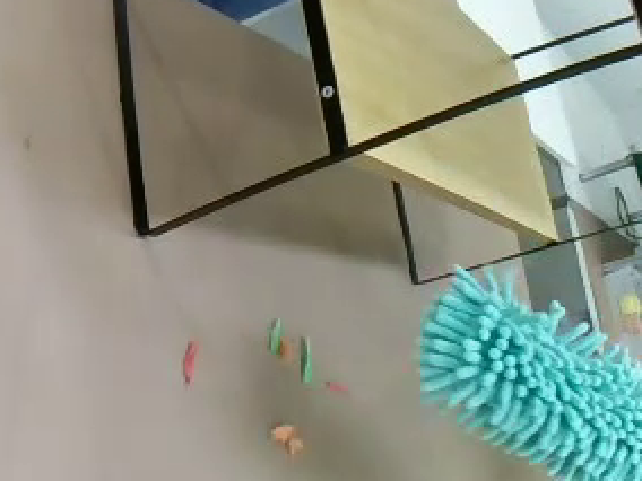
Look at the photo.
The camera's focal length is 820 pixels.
Question: What is the depth value of the surface at x=351, y=233?
a) 39.7 cm
b) 20.5 cm
c) 10.6 cm
d) 76.9 cm
Answer: d

Question: Quick one: the surface at x=313, y=41 or the shelf at x=408, y=50, which is farther out from the camera?
a) the shelf at x=408, y=50
b) the surface at x=313, y=41
Answer: a

Question: What's the range from the camera to the duster at x=564, y=400?
a) 82.8 cm
b) 130.5 cm
c) 52.5 cm
d) 205.7 cm
Answer: c

Question: distance from camera to the surface at x=71, y=378?
a) 20.0 cm
b) 29.7 cm
c) 44.2 cm
Answer: c

Question: how far the shelf at x=408, y=50 from the duster at x=564, y=400
a) 49.3 cm
b) 26.3 cm
Answer: b

Question: How much distance separates the camera from the surface at x=636, y=283?
a) 134.0 cm
b) 418.6 cm
c) 739.9 cm
d) 236.9 cm
Answer: d

